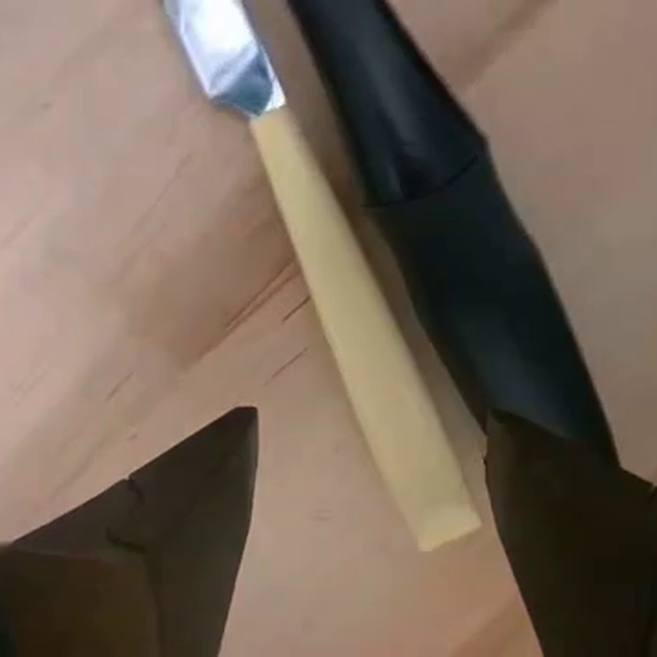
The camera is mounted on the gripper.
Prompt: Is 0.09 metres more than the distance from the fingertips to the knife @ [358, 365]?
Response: Yes.

